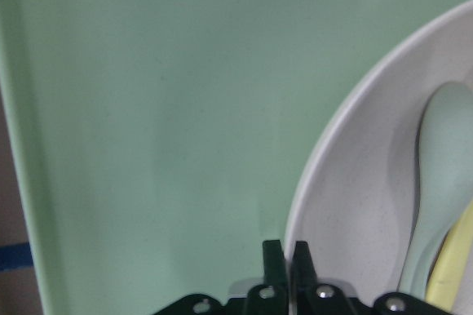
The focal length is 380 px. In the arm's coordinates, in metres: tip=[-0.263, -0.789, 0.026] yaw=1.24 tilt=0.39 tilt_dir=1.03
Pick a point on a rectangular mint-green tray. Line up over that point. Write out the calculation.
Rectangular mint-green tray: pixel (169, 103)
Going straight down, the gripper lands at: (267, 244)
Gap right in the image ≈ -0.040 m
Gap up in the image ≈ 0.067 m
Image right, in the arm's axes = (cos(yaw), sin(yaw)) = (cos(1.24), sin(1.24)) = (0.325, 0.946)
Image up, in the arm's axes = (-sin(yaw), cos(yaw)) = (-0.946, 0.325)
Move = gap right × image right + gap up × image up = -0.040 × (0.325, 0.946) + 0.067 × (-0.946, 0.325) = (-0.076, -0.016) m
Goal = tip + move = (-0.263, -0.789) + (-0.076, -0.016) = (-0.339, -0.805) m
Distance to move = √((-0.076)² + (-0.016)²) = 0.078 m
Lined up already (within 0.02 m)? 0.078 ≥ 0.02, so no
